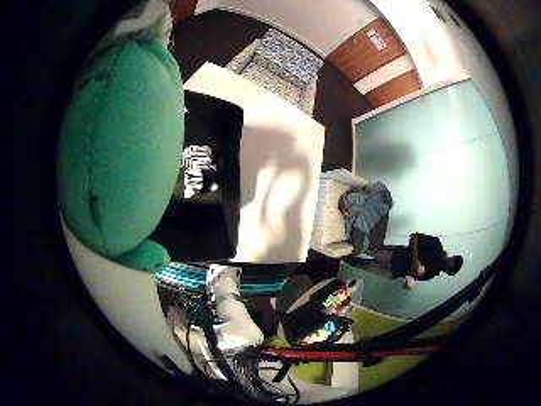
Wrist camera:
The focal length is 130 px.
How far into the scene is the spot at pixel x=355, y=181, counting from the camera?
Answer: 48.7in
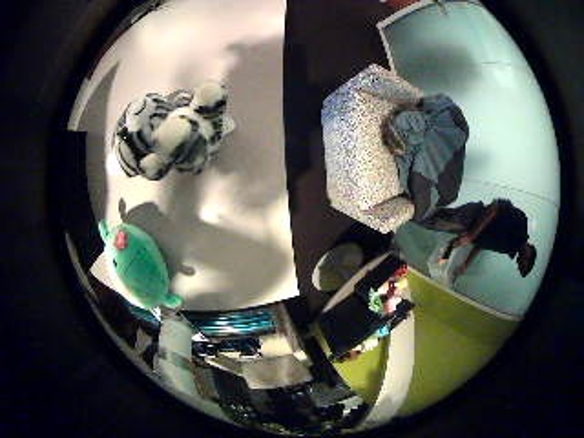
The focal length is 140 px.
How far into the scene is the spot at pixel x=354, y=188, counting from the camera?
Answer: 28.2in
